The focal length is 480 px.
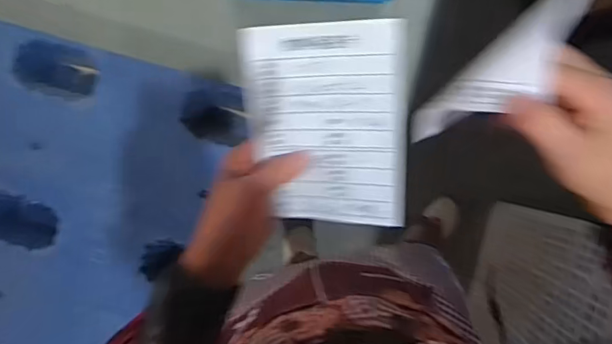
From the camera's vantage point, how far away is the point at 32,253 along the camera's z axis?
122.3 centimetres

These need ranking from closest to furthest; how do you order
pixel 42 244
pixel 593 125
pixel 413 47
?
pixel 593 125
pixel 42 244
pixel 413 47

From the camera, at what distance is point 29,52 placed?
49.55 inches

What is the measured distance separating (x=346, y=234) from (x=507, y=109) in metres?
1.00

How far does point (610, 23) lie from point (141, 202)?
133.0cm

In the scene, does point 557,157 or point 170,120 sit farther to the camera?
point 170,120

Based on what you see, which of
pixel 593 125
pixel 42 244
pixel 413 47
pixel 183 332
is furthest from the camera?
pixel 413 47

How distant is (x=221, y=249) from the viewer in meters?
0.36

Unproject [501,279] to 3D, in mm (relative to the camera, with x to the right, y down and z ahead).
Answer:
(428, 236, 1045)

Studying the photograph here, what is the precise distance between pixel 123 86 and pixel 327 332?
985 millimetres

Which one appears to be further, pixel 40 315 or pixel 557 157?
pixel 40 315

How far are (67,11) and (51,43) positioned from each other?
17.4 centimetres

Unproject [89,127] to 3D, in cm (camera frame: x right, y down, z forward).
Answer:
(-56.0, -11.7, 123.7)

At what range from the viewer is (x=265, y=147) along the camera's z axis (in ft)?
1.18

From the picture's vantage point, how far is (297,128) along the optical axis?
1.155ft

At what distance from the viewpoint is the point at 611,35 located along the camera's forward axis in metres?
1.27

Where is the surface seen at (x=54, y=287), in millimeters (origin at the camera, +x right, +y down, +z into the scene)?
(-656, 300, 1246)

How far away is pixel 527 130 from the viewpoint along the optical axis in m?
0.31

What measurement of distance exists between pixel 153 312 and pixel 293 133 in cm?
16.1

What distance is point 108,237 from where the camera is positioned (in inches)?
49.50

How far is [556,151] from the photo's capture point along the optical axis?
303 mm

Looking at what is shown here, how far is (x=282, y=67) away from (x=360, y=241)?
1.00 m
